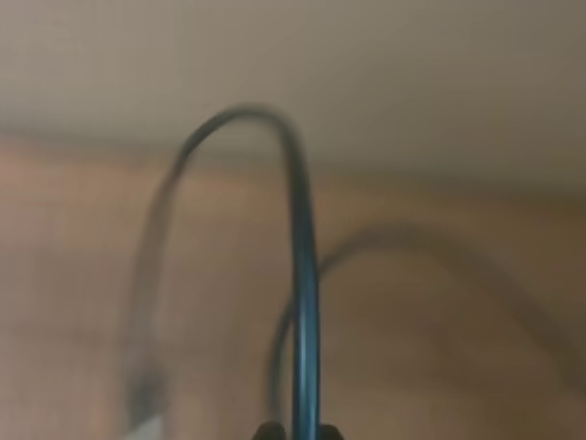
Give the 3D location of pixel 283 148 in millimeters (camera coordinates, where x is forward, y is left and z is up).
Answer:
(373, 5, 43)

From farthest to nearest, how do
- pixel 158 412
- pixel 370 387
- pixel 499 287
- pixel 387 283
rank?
pixel 499 287
pixel 387 283
pixel 370 387
pixel 158 412

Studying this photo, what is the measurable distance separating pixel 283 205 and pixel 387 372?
0.111m

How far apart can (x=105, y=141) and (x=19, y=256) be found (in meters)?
0.082

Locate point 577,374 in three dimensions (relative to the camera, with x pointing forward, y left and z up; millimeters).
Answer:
(373, -175, -95)

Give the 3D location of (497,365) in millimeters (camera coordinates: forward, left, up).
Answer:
(356, -120, -85)

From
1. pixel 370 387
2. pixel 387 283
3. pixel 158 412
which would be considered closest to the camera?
pixel 158 412

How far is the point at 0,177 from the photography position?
0.312 meters

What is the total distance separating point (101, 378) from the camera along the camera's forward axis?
0.280 meters

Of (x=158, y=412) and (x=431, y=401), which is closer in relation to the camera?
(x=158, y=412)

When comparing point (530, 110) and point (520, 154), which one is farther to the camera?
point (520, 154)

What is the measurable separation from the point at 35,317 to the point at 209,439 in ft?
0.321

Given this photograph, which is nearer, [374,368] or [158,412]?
[158,412]

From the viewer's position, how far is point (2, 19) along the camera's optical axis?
0.274 metres

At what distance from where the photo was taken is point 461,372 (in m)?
0.346

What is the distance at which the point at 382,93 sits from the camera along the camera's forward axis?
0.343 m

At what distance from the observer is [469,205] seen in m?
0.413

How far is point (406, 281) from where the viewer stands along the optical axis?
1.194ft

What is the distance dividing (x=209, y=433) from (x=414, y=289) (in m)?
0.148

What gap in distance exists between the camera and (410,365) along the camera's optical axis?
1.105ft

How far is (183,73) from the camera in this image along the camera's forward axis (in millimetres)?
314

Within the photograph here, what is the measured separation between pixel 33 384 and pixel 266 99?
0.600 ft

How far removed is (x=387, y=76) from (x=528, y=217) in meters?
0.166
